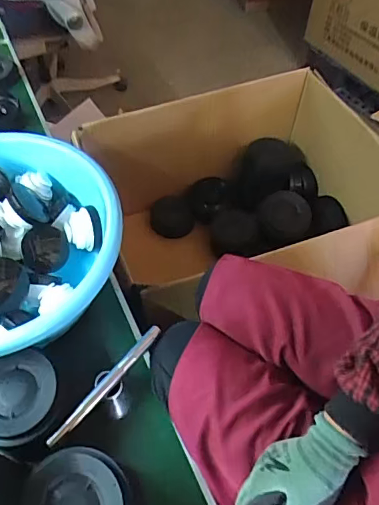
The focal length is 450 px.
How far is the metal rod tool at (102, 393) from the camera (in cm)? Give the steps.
Opposite edges: (159, 328), (48, 447)
True size across the line of sight ~ 20.8 cm
Apparent size = sqrt((159 - 48)**2 + (447 - 328)**2) = 163 px
Depth = focal length * true size / apparent size = 450 * 20.8 / 163 = 57.4 cm
